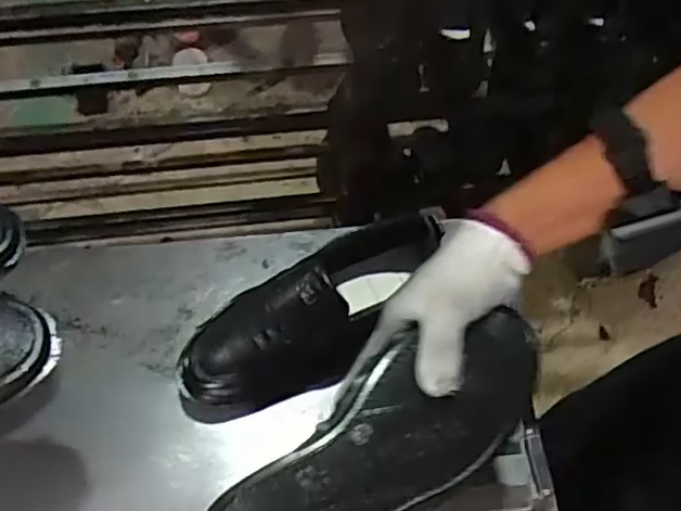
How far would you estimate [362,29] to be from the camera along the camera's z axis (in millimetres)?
994

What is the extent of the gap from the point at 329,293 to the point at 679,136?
29.8cm

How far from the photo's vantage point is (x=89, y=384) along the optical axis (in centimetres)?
63.1

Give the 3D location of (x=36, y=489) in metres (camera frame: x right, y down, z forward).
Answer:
(-0.283, 0.218, 0.586)

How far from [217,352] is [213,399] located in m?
0.045

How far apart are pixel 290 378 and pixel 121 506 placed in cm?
19.5

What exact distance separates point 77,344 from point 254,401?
191 millimetres

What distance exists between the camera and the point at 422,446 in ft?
1.457

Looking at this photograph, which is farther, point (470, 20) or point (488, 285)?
point (470, 20)

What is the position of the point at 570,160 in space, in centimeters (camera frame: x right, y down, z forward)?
(16.4, -6.7, 49.3)

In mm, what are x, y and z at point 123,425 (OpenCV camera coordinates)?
(-209, 164, 616)

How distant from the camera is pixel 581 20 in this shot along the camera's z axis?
3.338 ft

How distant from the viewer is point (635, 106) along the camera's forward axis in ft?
1.577

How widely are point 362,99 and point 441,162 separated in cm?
26.7

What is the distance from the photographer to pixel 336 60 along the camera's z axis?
1032 millimetres

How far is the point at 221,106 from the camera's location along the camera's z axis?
5.873 ft

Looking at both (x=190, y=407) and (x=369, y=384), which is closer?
(x=369, y=384)

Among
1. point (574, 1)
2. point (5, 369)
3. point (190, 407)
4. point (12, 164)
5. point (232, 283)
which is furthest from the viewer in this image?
point (12, 164)

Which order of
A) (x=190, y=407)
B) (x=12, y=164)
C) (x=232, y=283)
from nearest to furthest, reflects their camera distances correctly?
(x=190, y=407)
(x=232, y=283)
(x=12, y=164)

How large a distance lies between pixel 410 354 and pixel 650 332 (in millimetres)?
1263

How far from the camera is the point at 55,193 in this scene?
137.6 cm

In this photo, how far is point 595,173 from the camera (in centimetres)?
49.1
